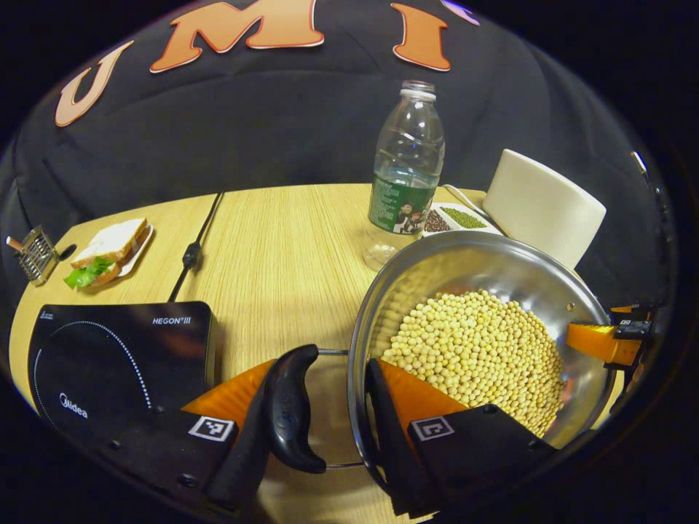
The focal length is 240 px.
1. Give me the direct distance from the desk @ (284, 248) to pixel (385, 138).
16.8 cm
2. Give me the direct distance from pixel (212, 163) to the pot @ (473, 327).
51.0 cm
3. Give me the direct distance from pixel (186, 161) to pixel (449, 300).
51.0 cm
